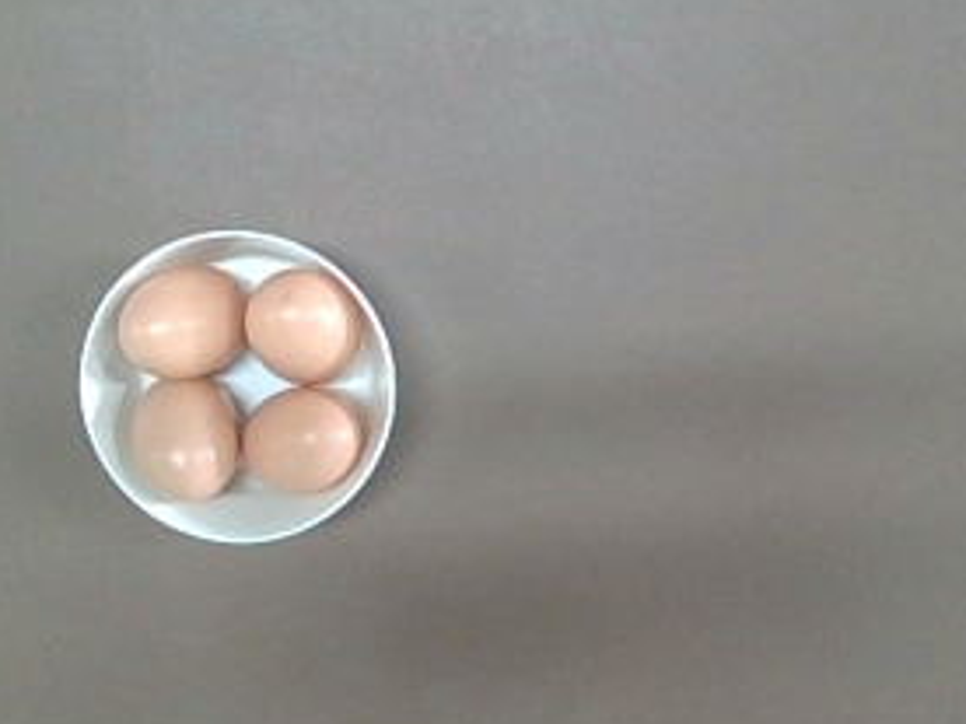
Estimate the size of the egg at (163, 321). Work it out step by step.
Actual size ≈ 4.6 cm
Edge pixels: (117, 321), (243, 321)
Size in the image = 243 - 117 = 126 px
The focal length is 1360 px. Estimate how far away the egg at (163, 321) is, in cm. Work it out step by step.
Depth = focal length * actual size / size in the image = 1360 * 4.6 / 126 = 49.7 cm
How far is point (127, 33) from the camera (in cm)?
54.1
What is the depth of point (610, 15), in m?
0.539
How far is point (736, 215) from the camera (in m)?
0.548
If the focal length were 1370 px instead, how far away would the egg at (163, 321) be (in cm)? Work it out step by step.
Depth = focal length * actual size / size in the image = 1370 * 4.6 / 126 = 50.0 cm
